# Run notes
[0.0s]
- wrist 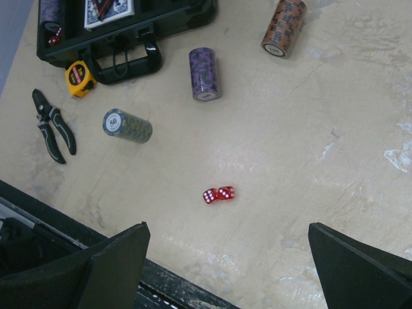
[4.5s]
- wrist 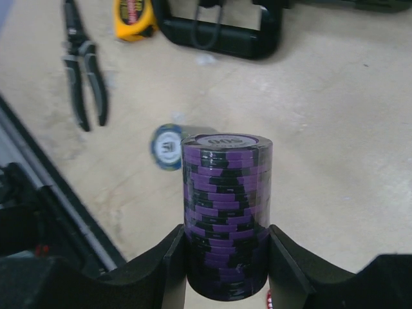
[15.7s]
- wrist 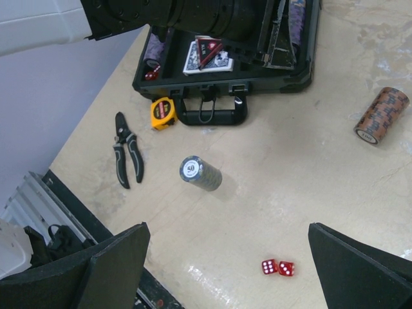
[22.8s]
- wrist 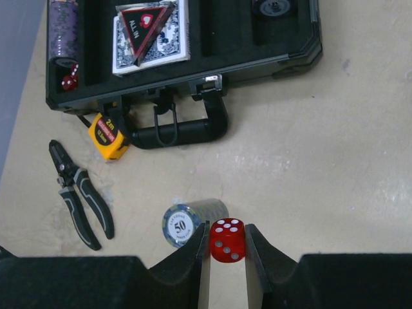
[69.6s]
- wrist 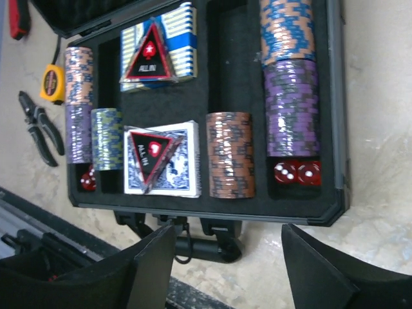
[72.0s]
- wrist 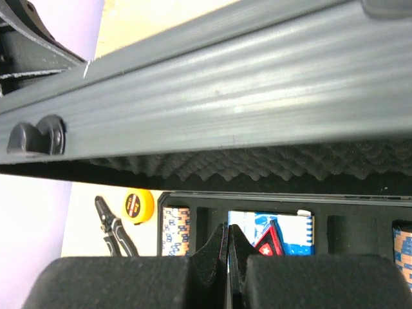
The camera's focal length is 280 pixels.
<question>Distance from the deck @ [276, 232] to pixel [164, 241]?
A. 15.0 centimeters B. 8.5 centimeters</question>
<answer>A.</answer>
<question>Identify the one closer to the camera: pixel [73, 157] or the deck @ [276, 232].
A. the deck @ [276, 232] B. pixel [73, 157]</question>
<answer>B.</answer>
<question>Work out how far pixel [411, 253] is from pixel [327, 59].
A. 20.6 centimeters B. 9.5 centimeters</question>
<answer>A.</answer>
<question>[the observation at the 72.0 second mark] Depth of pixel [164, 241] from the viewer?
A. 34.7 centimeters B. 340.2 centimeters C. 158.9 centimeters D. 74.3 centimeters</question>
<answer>A.</answer>
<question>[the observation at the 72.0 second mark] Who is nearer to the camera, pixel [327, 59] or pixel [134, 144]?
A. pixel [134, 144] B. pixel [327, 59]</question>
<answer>B.</answer>
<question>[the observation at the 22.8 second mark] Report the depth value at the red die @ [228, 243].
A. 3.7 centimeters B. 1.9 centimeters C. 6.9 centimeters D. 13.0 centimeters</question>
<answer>D.</answer>
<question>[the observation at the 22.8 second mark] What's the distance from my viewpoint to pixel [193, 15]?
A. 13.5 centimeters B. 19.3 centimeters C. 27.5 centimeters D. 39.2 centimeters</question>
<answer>C.</answer>
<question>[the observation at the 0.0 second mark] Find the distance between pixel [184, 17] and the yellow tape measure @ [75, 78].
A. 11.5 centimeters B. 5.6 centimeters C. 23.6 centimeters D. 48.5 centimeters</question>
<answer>C.</answer>
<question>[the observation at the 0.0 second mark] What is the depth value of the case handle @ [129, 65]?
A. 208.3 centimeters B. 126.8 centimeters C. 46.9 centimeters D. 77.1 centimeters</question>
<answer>C.</answer>
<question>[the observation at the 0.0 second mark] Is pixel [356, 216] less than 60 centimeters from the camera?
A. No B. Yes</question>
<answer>B.</answer>
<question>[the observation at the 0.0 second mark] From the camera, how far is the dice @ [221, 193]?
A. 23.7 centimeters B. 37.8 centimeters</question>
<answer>B.</answer>
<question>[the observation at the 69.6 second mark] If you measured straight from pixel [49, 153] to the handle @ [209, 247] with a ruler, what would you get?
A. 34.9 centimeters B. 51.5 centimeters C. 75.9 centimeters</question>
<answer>A.</answer>
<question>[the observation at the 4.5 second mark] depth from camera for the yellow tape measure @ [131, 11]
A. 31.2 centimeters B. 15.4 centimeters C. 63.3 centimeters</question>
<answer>A.</answer>
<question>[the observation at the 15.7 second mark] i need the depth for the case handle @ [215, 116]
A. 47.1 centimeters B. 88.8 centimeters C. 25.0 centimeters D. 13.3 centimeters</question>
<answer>A.</answer>
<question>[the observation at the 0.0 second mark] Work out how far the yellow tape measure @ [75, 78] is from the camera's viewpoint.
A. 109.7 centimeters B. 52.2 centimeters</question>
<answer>B.</answer>
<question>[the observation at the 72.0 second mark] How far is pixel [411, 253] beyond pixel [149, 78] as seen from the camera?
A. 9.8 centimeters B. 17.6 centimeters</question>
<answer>A.</answer>
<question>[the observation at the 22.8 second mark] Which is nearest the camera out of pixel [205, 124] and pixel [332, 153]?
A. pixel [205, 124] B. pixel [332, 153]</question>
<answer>B.</answer>
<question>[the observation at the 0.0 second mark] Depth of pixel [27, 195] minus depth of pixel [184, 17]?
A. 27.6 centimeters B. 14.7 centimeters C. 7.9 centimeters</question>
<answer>B.</answer>
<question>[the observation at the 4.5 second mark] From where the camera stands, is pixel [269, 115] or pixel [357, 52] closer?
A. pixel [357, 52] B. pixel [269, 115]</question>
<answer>A.</answer>
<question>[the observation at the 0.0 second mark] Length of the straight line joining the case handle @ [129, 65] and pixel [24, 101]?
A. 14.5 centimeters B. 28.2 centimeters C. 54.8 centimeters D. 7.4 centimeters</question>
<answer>B.</answer>
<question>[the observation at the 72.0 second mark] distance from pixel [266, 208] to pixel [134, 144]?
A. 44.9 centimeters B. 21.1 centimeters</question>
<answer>B.</answer>
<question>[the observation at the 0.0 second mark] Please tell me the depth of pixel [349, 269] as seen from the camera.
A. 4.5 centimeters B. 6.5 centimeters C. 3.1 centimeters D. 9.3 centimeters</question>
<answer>D.</answer>
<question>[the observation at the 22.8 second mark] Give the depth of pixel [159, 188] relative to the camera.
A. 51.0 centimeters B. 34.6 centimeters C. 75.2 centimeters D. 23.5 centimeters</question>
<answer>B.</answer>
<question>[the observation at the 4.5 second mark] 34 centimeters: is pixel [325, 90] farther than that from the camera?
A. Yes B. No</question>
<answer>B.</answer>
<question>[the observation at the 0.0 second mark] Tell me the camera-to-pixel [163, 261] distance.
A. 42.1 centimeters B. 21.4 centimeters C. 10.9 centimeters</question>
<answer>A.</answer>
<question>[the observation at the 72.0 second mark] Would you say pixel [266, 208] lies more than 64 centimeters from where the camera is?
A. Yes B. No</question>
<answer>B.</answer>
